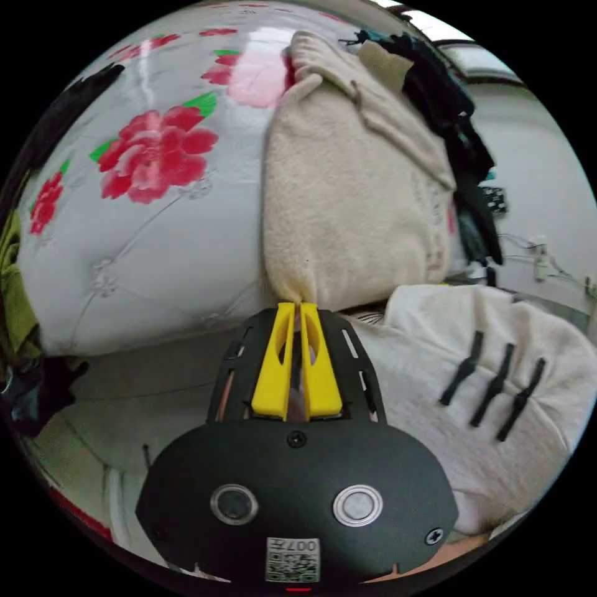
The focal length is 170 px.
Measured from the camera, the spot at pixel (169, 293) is 11.6 cm away.
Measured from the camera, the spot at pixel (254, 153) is 12.3 cm away.
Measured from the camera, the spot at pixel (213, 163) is 11.1 cm away.
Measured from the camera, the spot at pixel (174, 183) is 9.9 cm away.
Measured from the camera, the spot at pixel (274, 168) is 13.4 cm away.
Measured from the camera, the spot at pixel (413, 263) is 25.7 cm away.
